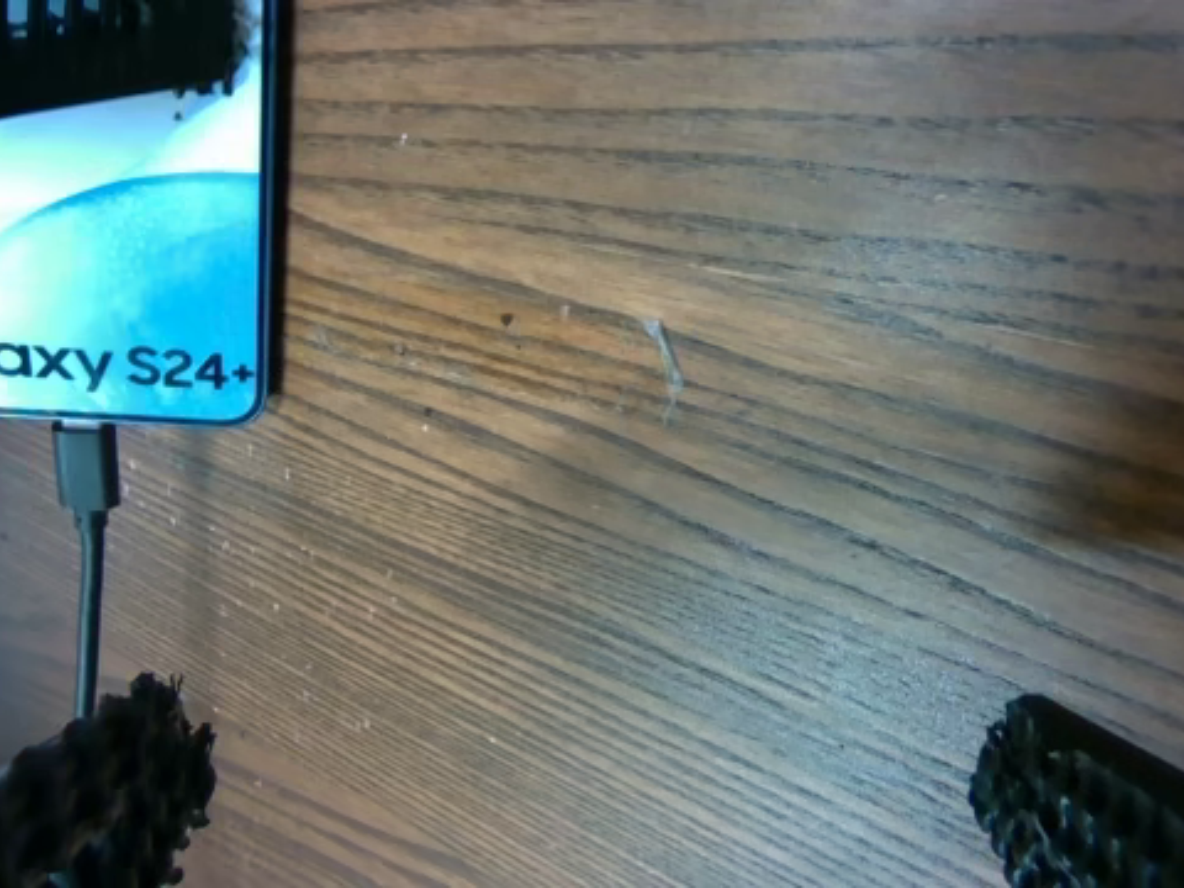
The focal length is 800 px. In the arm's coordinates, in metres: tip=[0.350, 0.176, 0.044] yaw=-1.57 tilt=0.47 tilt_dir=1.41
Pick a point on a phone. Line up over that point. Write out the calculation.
Phone: at (53, 235)
Going straight down, the gripper lands at: (747, 548)
Gap right in the picture ~ -0.147 m
Gap up in the picture ~ 0.048 m
Picture right, in the arm's axes = (cos(yaw), sin(yaw)) = (cos(-1.57), sin(-1.57)) = (0.001, -1.000)
Picture up, in the arm's axes = (-sin(yaw), cos(yaw)) = (1.000, 0.001)
Move = gap right * picture right + gap up * picture up = -0.147 * (0.001, -1.000) + 0.048 * (1.000, 0.001) = (0.048, 0.147) m
New position = tip + move = (0.350, 0.176) + (0.048, 0.147) = (0.398, 0.323) m
Length of the move = sqrt(0.048**2 + 0.147**2) = 0.155 m
Lined up before the move (within 0.02 m)? 0.155 >= 0.02, so no
